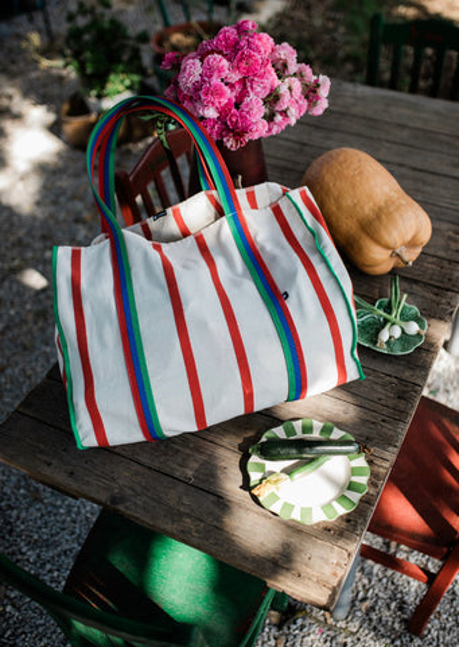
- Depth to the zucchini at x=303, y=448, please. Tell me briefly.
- Close to 1.24 m.
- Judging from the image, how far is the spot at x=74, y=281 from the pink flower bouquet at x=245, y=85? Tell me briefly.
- About 0.48 m, straight-line.
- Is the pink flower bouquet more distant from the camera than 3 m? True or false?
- false
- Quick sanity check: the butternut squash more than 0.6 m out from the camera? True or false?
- true
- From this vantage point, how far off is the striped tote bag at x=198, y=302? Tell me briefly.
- About 1.32 m from the camera.
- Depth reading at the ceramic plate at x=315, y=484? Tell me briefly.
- Close to 1.28 m.
